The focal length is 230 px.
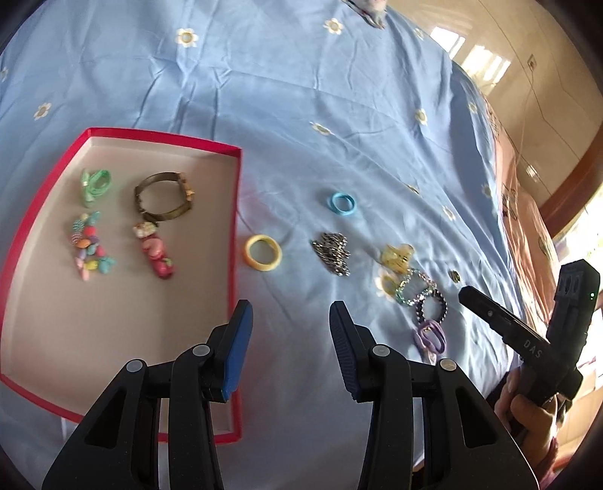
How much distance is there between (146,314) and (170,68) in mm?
411

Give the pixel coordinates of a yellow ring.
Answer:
(262, 252)

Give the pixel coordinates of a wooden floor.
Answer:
(528, 75)

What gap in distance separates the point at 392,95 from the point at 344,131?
213 millimetres

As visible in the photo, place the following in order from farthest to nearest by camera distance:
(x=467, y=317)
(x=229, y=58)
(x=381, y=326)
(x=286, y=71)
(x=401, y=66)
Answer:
(x=401, y=66) > (x=286, y=71) > (x=229, y=58) > (x=467, y=317) > (x=381, y=326)

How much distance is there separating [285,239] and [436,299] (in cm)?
22.1

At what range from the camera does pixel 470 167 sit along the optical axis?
20.78 inches

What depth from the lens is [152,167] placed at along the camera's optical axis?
21.6cm

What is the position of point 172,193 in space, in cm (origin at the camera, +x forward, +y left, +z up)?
(21.0, 11.9, 5.5)

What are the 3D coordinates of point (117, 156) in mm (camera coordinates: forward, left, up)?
(201, 203, 108)

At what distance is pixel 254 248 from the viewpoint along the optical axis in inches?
8.56

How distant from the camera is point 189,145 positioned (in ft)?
0.774

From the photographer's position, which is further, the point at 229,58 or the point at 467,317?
the point at 229,58

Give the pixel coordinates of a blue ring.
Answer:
(341,203)

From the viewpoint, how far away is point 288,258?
0.225 m

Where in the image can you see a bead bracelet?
(90, 247)

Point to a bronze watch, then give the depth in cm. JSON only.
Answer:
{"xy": [163, 196], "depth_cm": 20.5}

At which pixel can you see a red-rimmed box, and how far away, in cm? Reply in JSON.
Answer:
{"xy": [237, 210], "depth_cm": 19.9}

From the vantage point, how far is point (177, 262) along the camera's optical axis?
0.178 m

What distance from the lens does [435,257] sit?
0.318 m

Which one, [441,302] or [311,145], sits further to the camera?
[311,145]

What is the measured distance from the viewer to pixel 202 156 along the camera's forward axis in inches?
9.71

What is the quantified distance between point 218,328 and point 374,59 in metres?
0.624
